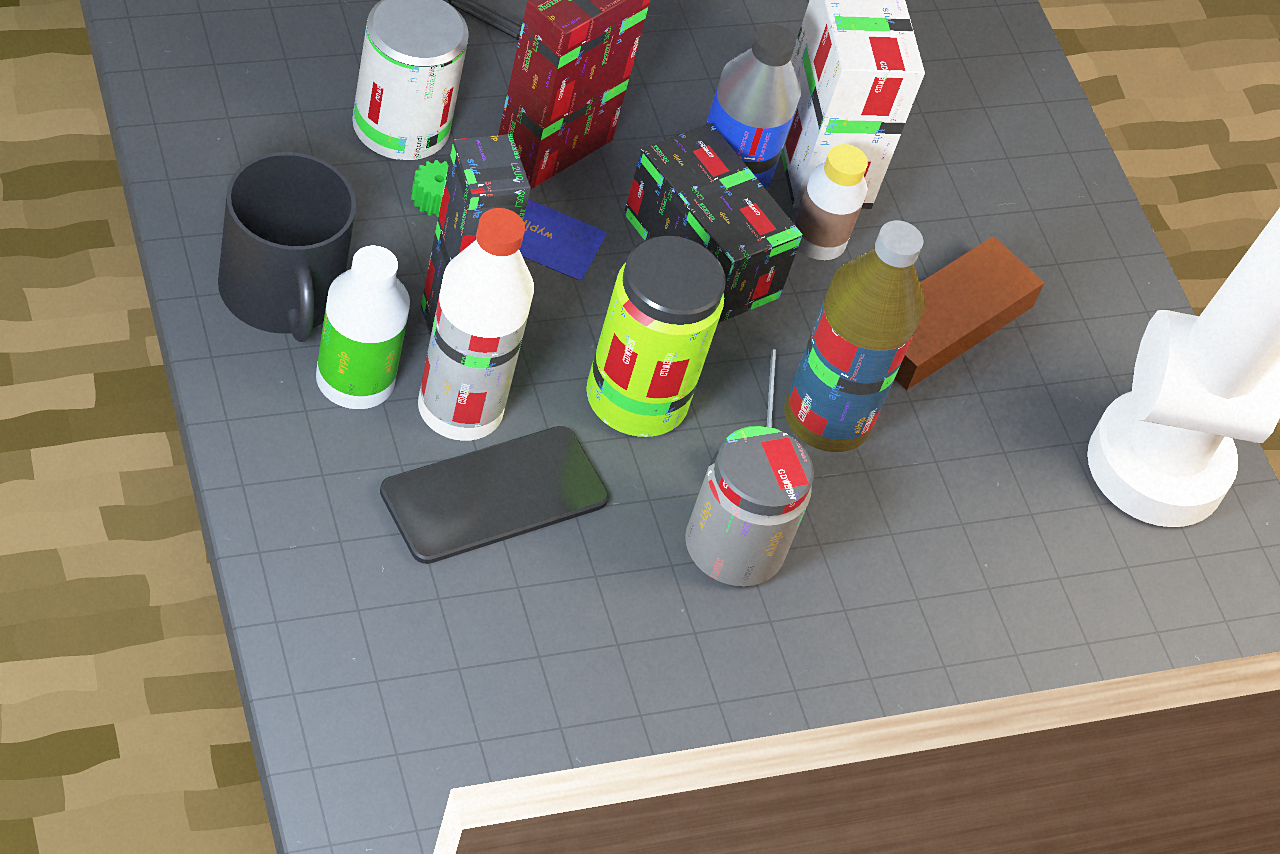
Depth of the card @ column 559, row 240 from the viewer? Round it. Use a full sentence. The distance from the camera to the card @ column 559, row 240 is 6 feet.
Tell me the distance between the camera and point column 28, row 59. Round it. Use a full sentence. Point column 28, row 59 has a depth from the camera of 10 feet.
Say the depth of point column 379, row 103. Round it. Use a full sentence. Along the camera's viewing axis, point column 379, row 103 is 6 feet out.
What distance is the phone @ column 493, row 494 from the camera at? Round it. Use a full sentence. The phone @ column 493, row 494 is at a depth of 6 feet.
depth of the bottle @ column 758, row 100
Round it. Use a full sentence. From the lens, the bottle @ column 758, row 100 is about 6 feet away.
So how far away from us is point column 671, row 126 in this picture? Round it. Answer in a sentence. The distance from the camera to point column 671, row 126 comes out to 7 feet.
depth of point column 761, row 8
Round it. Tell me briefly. The camera depth at point column 761, row 8 is 7 feet.
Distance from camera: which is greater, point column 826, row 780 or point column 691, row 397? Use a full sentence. Between point column 826, row 780 and point column 691, row 397, the object deeper in the scene is point column 691, row 397.
